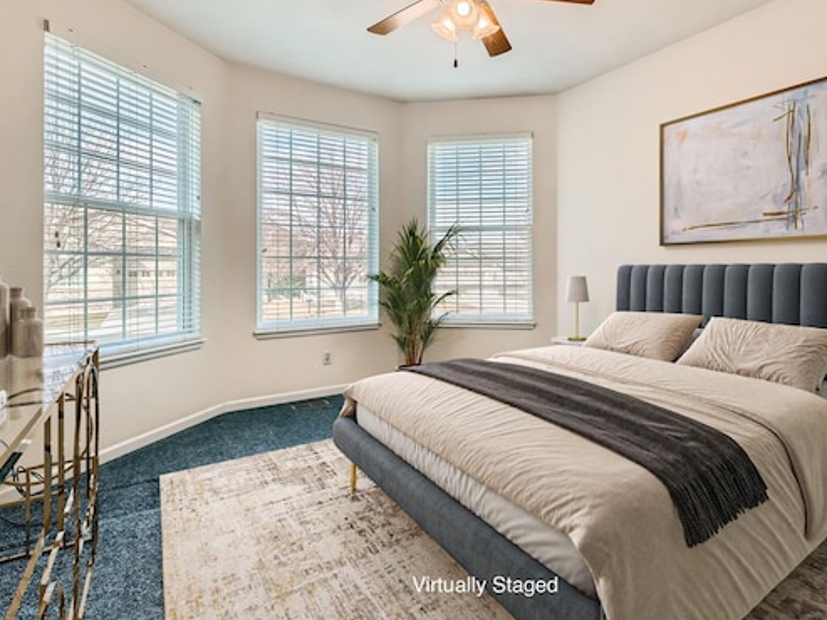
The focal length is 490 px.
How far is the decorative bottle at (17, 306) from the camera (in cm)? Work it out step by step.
Opposite edges: (13, 286), (13, 323)
Physical size ≈ 13.2 cm
Size in pixels = 323 − 286 = 37 px
Depth = focal length × physical size / size in pixels = 490 × 13.2 / 37 = 174.8 cm
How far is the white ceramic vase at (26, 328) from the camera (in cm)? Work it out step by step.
Opposite edges: (28, 304), (27, 358)
Physical size ≈ 18.7 cm
Size in pixels = √((28 − 27)² + (358 − 304)²) = 54 px
Depth = focal length × physical size / size in pixels = 490 × 18.7 / 54 = 169.7 cm
